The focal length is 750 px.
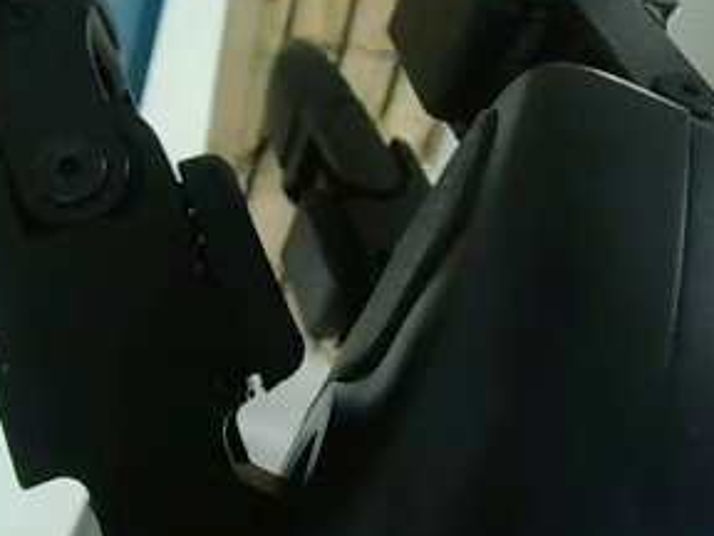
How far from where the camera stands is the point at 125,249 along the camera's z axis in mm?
73

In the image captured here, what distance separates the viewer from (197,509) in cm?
6.8

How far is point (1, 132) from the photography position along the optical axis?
74 mm

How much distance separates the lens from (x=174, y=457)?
0.069m

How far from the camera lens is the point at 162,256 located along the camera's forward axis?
7.3 centimetres

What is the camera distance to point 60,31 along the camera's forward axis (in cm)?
7.7

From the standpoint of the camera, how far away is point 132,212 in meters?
0.074

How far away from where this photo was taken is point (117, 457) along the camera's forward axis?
0.068 metres
